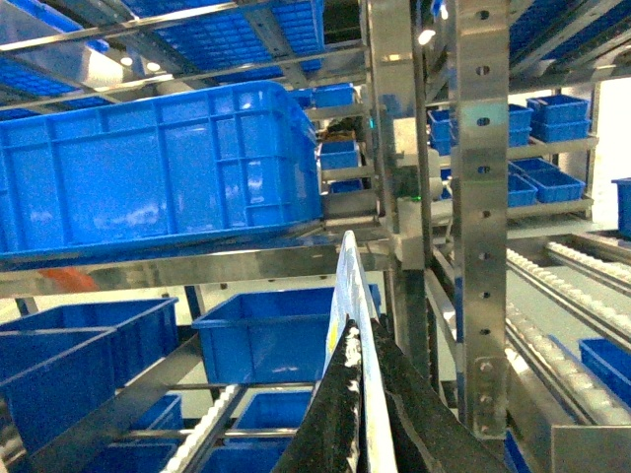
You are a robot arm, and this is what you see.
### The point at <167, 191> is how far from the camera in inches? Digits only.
17.3

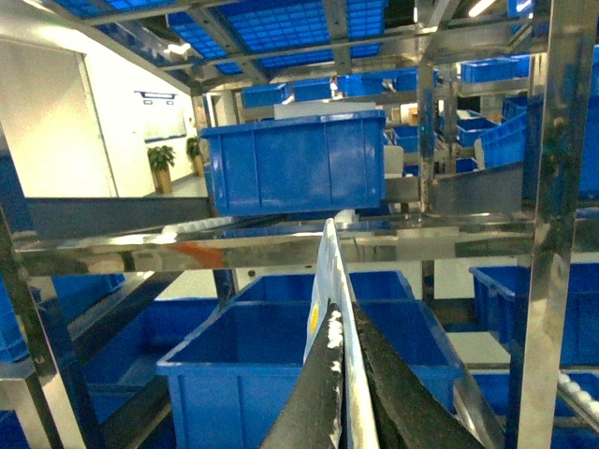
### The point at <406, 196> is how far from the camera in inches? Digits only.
43.4

